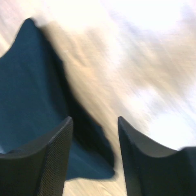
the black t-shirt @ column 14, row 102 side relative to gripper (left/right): left
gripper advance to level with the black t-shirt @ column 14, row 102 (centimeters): 9.9
